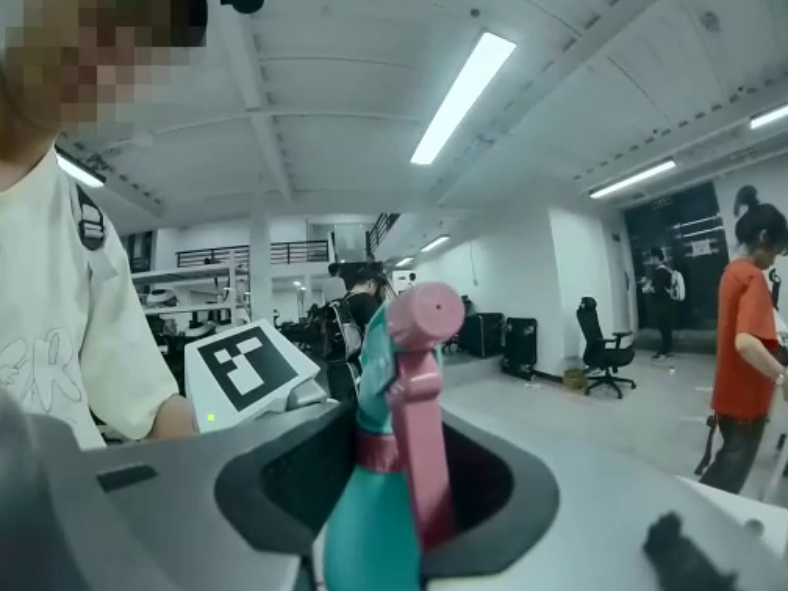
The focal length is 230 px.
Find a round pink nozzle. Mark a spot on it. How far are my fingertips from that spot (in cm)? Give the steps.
Where the fingertips would meet: pixel (374, 401), depth ≈ 10.7 cm
Round pink nozzle: pixel (426, 315), depth ≈ 7.5 cm
Forward = object depth - fingertip depth = 7.5 - 10.7 = -3.2 cm
Right of the fingertips ≈ 1.9 cm
Down from the fingertips ≈ -4.5 cm
Straight-line distance = √(forward² + right² + down²) = √((-3.2)² + 1.9² + (-4.5)²) = 5.8 cm
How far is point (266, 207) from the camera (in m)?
3.055
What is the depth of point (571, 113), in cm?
168.8
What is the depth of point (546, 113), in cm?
175.7
